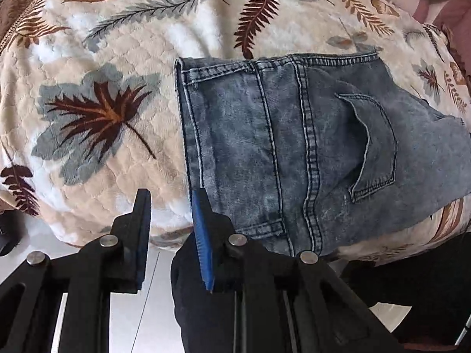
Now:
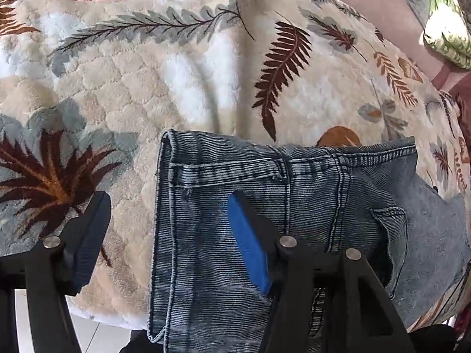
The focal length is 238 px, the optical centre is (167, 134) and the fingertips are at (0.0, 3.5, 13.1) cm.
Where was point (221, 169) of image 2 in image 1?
[212, 69]
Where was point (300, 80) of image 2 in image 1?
[270, 26]
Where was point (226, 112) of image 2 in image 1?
[214, 51]
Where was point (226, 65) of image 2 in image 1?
[209, 23]
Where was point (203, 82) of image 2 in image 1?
[196, 37]
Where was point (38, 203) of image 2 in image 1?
[98, 129]
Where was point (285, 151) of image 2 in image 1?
[254, 60]
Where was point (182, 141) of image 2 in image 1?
[186, 62]
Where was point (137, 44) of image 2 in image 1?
[145, 23]
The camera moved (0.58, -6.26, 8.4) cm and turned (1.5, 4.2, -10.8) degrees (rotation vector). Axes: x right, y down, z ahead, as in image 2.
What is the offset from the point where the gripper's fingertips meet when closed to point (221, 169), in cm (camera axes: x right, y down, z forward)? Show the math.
In image 1: (212, 69)
Lens distortion: small
Without the rotation = (212, 69) rotated by (-1.5, -4.2, 10.8) degrees = (205, 84)
Shift in y = 84 − 169 = -85 px
Pixels from centre = 84 − 134 = -50 px
Depth = (focal length × move down − pixels from centre × move ahead) ÷ shift = (238 × (-6.26) − (-50) × 8.4) ÷ (-85) = (-1489.88 − (-420)) ÷ (-85) = -1069.88 ÷ (-85) = 12.6 cm
Right of the camera = (x − centre x) × depth ÷ focal length = (221 − 167) × 12.6 ÷ 238 = 2.9 cm
Down from the camera = (y − centre y) × depth ÷ focal length = (169 − 134) × 12.6 ÷ 238 = 1.9 cm
From the fingertips = (right, down, depth) − fingertips = (2.9, 1.9, 12.6) − (0.0, 3.5, 13.1) = (2.9, -1.6, -0.5) cm
If I closed now, would that point be between the fingertips? maybe
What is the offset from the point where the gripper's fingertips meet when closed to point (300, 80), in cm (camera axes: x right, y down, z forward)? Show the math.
In image 1: (270, 26)
Lens distortion: too large to triangulate
Depth by eye ≈ 24.3 cm
Right of the camera ≈ 15.5 cm
Down from the camera ≈ -6.4 cm
From the fingertips = (right, down, depth) − fingertips = (15.5, -6.4, 24.3) − (0.0, 3.5, 13.1) = (15.5, -9.9, 11.2) cm
If I closed now, would that point be between the fingertips? no
